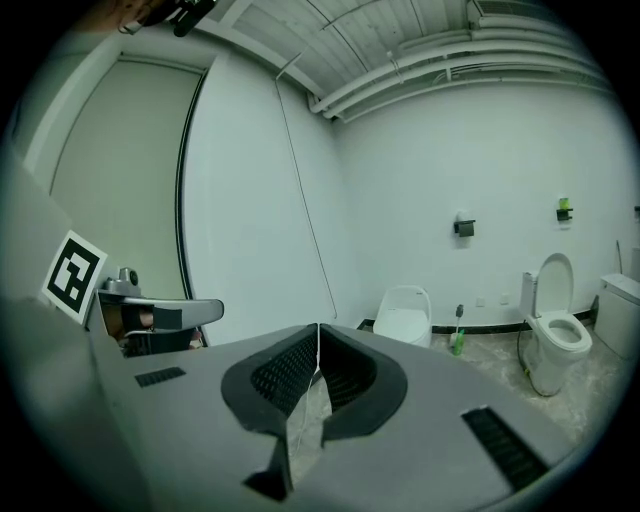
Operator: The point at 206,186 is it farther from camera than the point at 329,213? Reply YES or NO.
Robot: NO
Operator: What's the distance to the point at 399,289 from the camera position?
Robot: about 1.20 meters
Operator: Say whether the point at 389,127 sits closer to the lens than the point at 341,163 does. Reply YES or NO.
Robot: YES
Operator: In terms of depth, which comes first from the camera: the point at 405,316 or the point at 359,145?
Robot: the point at 405,316
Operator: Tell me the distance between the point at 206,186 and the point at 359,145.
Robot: about 1.63 meters
